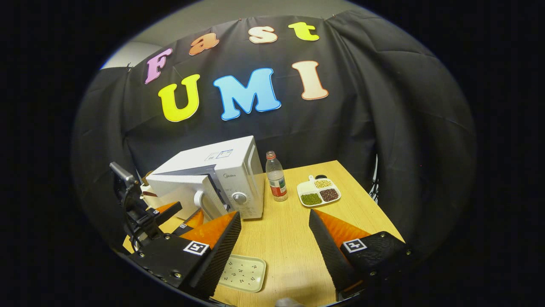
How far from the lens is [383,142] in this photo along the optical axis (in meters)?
0.556

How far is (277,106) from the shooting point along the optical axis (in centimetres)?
70.9

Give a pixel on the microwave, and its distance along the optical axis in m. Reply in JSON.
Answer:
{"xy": [230, 166], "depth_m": 0.327}

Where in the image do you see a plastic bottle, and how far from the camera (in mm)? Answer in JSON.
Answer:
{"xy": [276, 181], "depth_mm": 455}

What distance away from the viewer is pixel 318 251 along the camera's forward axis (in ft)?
0.851

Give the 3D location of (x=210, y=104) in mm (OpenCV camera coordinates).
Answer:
(-366, -345, 682)

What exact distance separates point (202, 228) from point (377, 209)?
1.573 ft

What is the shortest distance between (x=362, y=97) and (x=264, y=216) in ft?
2.865

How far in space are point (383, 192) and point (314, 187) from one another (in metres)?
0.467

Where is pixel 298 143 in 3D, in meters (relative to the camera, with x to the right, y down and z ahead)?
(0.145, -0.088, 0.779)

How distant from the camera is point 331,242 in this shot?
0.074m

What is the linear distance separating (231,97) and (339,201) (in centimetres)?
77.7

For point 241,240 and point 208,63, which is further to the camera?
point 208,63

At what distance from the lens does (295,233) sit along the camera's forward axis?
0.340m

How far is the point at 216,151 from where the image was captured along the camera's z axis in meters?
0.472

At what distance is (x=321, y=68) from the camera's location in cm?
61.4

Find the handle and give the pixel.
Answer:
(200, 200)

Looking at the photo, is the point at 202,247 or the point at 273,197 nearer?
the point at 202,247

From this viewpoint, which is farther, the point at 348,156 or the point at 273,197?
the point at 348,156

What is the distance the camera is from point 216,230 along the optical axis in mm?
94
